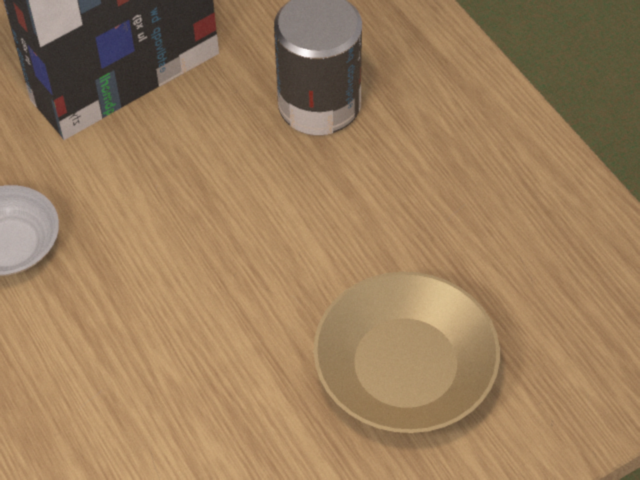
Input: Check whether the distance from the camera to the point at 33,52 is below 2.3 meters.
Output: Yep
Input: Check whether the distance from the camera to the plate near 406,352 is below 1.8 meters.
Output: Yep
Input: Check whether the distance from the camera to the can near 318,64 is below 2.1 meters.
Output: Yep
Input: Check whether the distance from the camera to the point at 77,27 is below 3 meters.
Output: Yep
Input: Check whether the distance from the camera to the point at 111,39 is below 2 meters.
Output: Yep
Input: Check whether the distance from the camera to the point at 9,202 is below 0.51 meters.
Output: Nope
